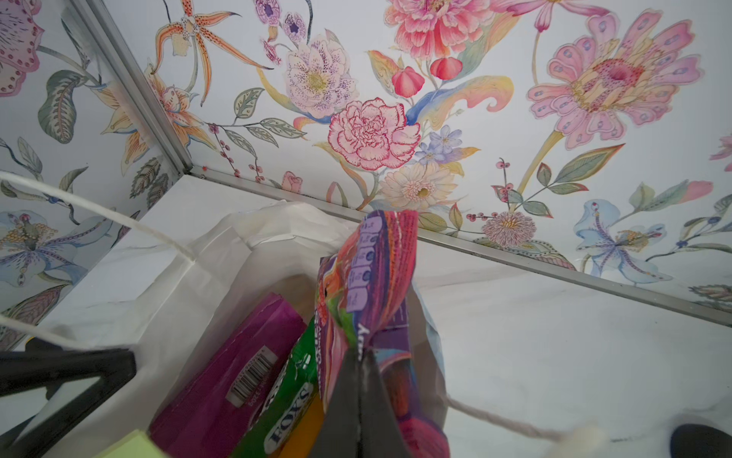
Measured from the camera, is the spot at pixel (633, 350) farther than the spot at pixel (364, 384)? Yes.
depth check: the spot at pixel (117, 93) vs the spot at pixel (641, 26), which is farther spot at pixel (117, 93)
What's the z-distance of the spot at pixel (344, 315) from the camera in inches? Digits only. 3.9
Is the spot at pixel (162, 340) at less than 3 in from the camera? No.
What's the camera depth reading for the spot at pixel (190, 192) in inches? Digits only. 21.6
